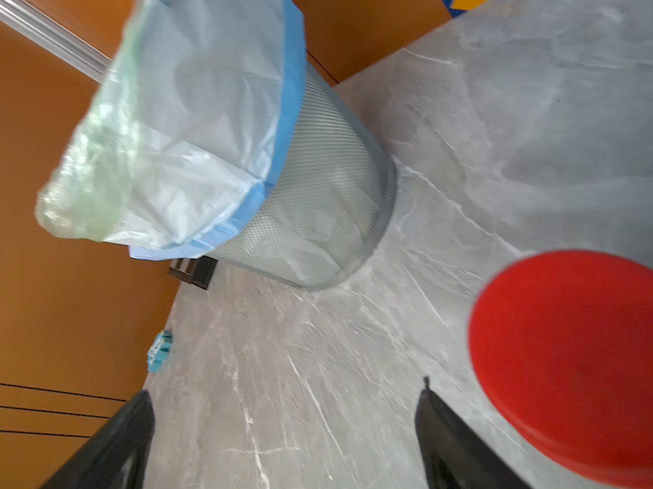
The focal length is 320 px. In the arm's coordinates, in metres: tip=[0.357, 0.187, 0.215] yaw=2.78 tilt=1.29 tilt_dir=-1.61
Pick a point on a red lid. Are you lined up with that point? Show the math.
Red lid: pixel (604, 381)
Spot straight below the gripper: (527, 459)
Offset right in the image ≈ 0.066 m
Offset up in the image ≈ 0.006 m
Image right, in the arm's axes = (cos(yaw), sin(yaw)) = (cos(2.78), sin(2.78)) = (-0.935, 0.354)
Image up, in the arm's axes = (-sin(yaw), cos(yaw)) = (-0.354, -0.935)
Move = offset right * image right + offset up * image up = 0.066 * (-0.935, 0.354) + 0.006 * (-0.354, -0.935) = (-0.064, 0.018) m
Target = tip + move = (0.357, 0.187) + (-0.064, 0.018) = (0.293, 0.205) m
Distance to move = sqrt((-0.064)^2 + 0.018^2) = 0.066 m
Lined up (within 0.02 m)? 0.066 >= 0.02, so no
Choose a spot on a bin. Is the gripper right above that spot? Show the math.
Bin: pixel (233, 144)
Spot straight below the gripper: (527, 459)
Offset right in the image ≈ -0.054 m
Offset up in the image ≈ 0.165 m
Image right, in the arm's axes = (cos(yaw), sin(yaw)) = (cos(2.78), sin(2.78)) = (-0.935, 0.354)
Image up, in the arm's axes = (-sin(yaw), cos(yaw)) = (-0.354, -0.935)
Move = offset right * image right + offset up * image up = -0.054 * (-0.935, 0.354) + 0.165 * (-0.354, -0.935) = (-0.008, -0.173) m
Target = tip + move = (0.357, 0.187) + (-0.008, -0.173) = (0.349, 0.014) m
Distance to move = sqrt((-0.008)^2 + (-0.173)^2) = 0.173 m
Lined up (within 0.02 m)? 0.173 >= 0.02, so no
